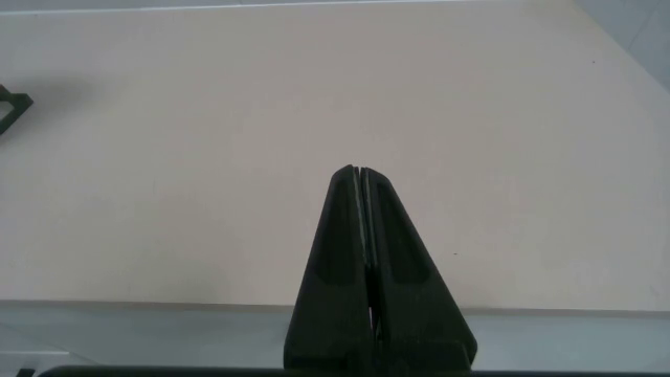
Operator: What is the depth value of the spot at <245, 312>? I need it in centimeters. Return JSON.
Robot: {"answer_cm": 26.7}
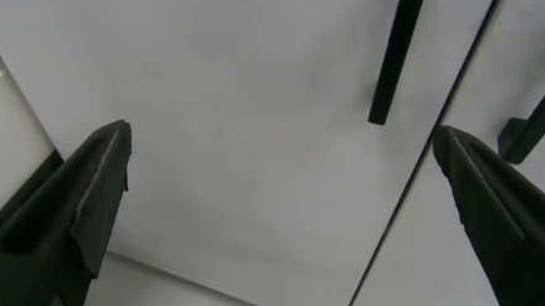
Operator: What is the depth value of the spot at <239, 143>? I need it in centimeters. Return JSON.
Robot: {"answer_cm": 35.8}
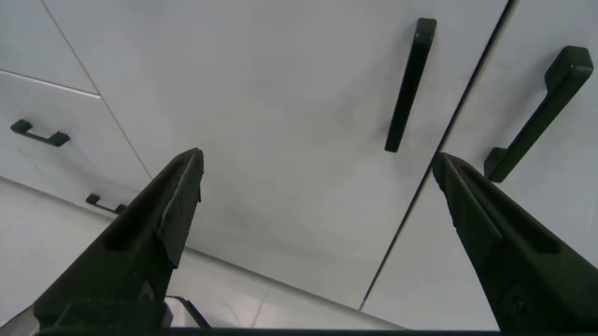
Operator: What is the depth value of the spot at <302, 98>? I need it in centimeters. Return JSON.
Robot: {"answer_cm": 27.8}
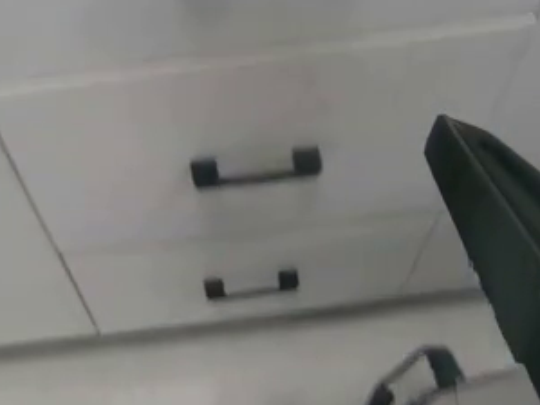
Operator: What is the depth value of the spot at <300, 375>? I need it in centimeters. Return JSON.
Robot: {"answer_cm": 75.0}
